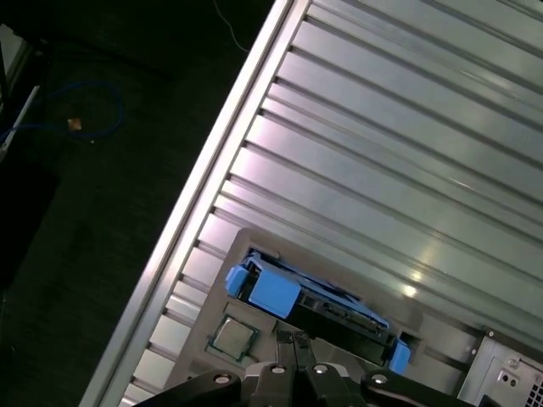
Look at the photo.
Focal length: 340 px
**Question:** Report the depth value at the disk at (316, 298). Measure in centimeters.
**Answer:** Its depth is about 20.8 cm.

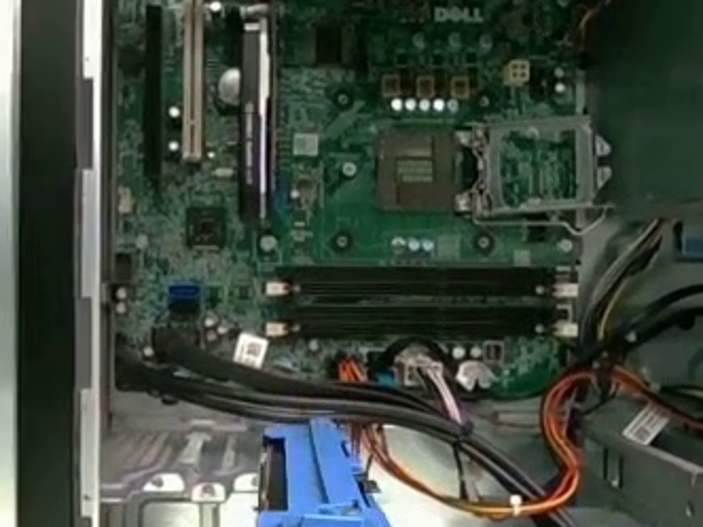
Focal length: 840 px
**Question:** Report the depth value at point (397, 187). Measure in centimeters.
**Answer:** Its depth is about 44.5 cm.

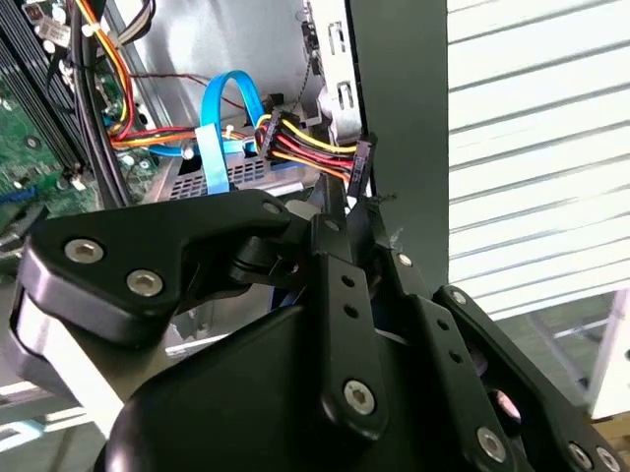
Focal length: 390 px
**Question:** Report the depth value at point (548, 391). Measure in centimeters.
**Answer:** Its depth is about 9.4 cm.

